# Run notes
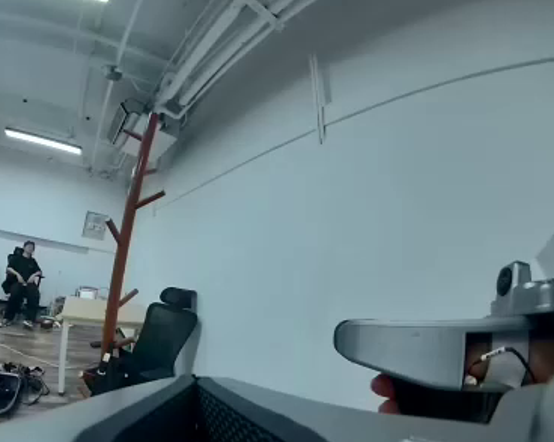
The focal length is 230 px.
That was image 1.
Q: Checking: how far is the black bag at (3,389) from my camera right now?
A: 1.7 ft
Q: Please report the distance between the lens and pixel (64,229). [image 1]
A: 10.2 ft
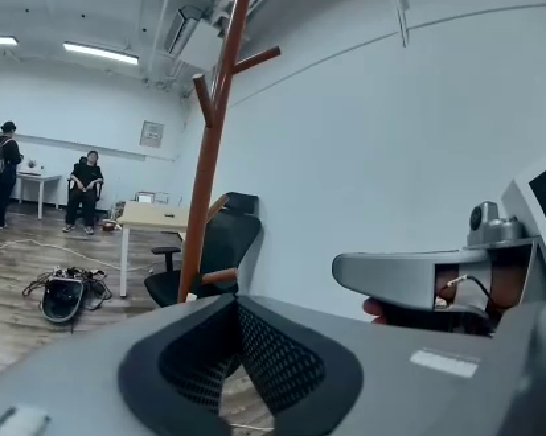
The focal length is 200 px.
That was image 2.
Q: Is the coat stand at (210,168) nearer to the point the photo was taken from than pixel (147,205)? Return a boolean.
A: true
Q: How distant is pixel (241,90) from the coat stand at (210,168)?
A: 7.5 ft
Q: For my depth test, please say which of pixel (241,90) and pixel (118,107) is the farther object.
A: pixel (118,107)
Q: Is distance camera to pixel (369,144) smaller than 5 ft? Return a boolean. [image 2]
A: true
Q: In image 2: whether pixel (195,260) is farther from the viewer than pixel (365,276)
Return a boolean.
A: true
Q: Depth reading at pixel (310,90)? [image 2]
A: 4.1 ft
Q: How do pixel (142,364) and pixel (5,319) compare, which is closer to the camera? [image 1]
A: pixel (142,364)
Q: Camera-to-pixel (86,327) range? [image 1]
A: 8.4 ft
